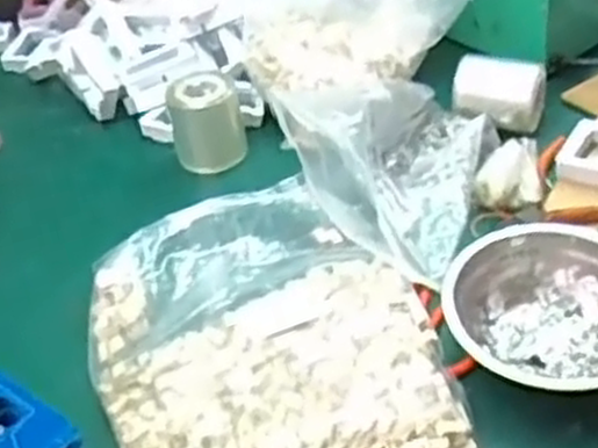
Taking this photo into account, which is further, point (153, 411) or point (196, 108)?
point (196, 108)

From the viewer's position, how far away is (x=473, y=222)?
674mm

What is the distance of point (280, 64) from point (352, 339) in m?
0.305

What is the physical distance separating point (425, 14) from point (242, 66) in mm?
168

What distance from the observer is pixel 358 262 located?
0.619 metres

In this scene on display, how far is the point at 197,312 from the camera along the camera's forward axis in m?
0.587

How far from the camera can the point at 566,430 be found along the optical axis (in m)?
0.522

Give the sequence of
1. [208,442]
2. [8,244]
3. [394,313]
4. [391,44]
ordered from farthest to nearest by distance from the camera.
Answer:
[391,44] → [8,244] → [394,313] → [208,442]

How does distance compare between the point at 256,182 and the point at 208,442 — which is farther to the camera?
the point at 256,182

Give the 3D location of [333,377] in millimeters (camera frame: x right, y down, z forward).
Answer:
(20, 88, 535)

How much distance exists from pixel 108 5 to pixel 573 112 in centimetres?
45.7

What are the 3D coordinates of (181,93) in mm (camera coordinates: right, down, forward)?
(-94, -105, 734)

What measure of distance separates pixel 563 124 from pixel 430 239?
208 mm

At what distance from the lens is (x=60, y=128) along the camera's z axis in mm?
853

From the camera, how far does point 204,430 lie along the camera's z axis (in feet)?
1.694

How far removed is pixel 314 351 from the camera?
544 millimetres

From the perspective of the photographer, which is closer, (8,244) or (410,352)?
(410,352)

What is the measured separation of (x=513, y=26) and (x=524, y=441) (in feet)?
1.409

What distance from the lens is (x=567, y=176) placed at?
0.683m

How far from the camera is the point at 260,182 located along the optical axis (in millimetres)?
764

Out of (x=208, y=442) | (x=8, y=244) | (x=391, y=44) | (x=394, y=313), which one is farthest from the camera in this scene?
(x=391, y=44)

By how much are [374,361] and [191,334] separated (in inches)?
4.79

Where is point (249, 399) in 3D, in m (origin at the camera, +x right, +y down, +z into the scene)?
(-0.028, 0.099, 0.527)
